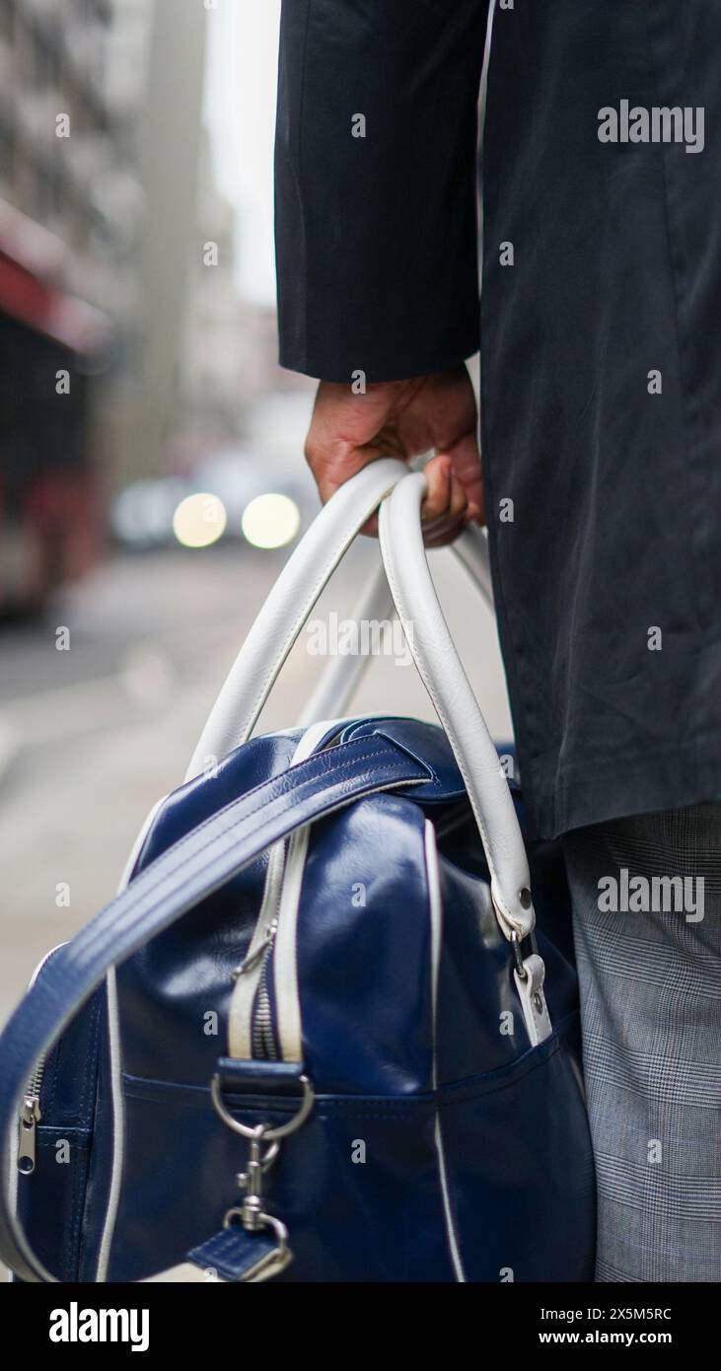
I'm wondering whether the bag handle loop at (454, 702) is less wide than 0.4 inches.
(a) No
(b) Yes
(a)
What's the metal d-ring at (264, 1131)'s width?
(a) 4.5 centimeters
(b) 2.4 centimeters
(a)
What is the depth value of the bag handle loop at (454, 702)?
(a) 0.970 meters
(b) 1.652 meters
(a)
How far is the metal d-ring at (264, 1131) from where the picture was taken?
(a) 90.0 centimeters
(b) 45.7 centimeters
(a)
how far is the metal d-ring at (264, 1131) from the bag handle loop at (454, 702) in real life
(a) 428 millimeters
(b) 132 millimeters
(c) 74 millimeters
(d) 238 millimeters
(d)
